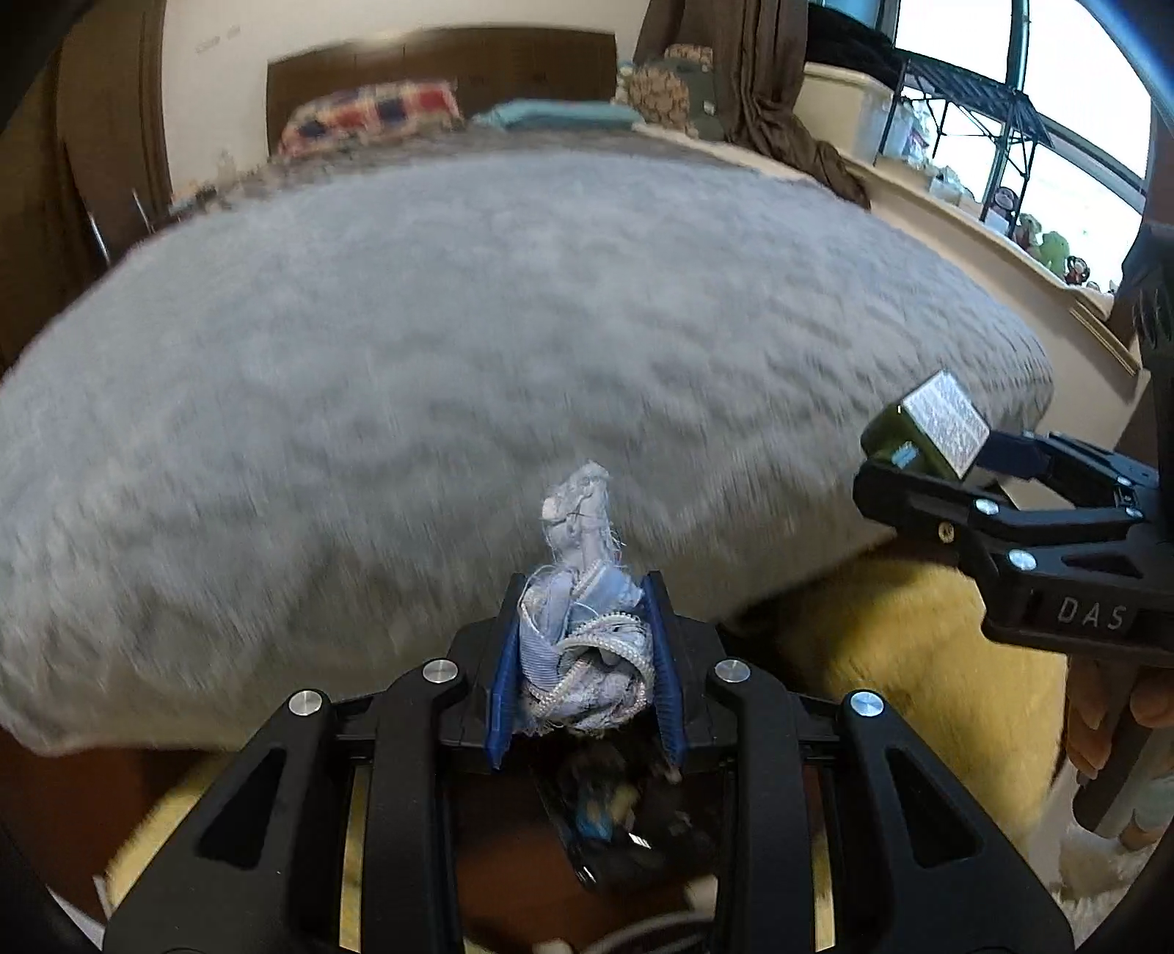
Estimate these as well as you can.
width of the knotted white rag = 0.028m
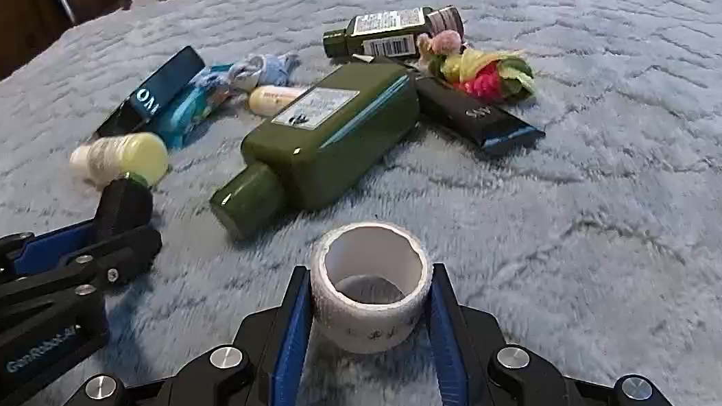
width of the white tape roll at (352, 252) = 0.031m
